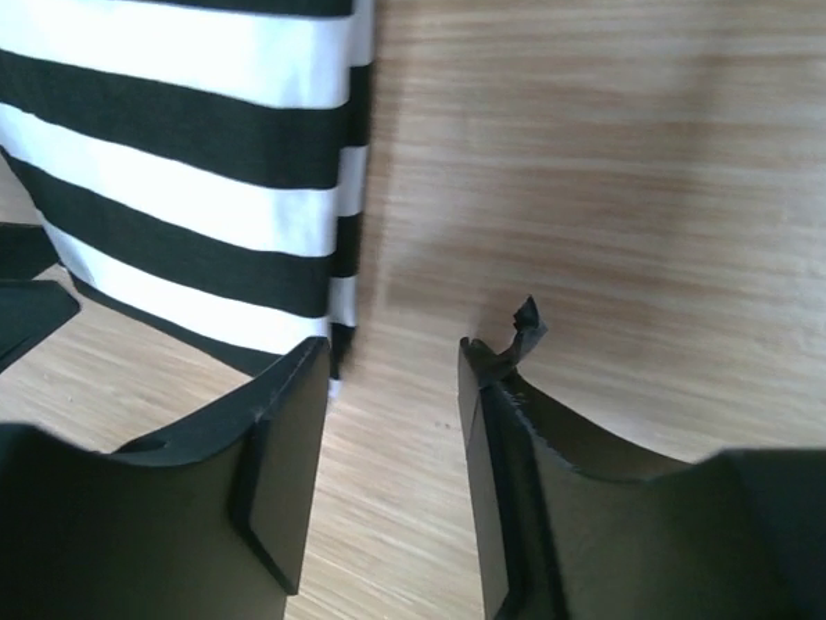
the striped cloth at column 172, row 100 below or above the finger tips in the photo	above
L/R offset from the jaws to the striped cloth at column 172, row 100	left 0.06 meters
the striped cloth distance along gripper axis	0.05 meters
